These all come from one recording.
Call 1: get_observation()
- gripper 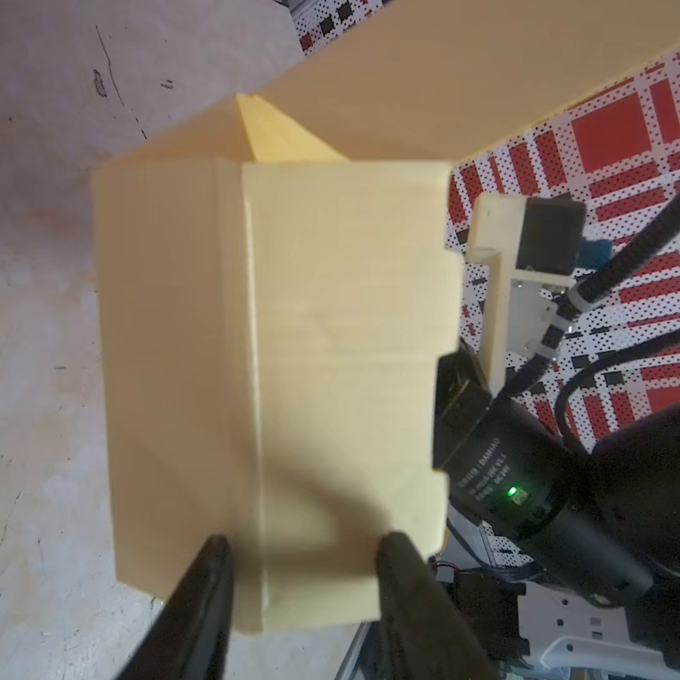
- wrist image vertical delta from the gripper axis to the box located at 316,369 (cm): up: 4
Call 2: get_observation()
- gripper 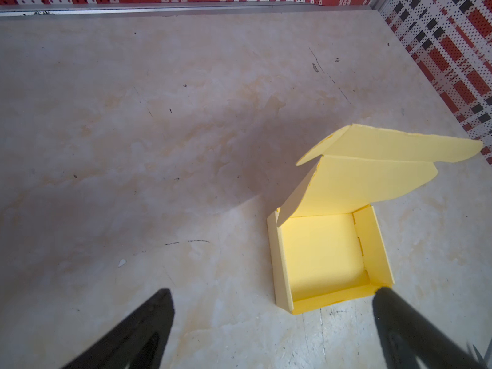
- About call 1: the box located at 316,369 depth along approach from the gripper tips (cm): 1
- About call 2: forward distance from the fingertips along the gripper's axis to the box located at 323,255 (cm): 16
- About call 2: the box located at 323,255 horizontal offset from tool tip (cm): right: 7
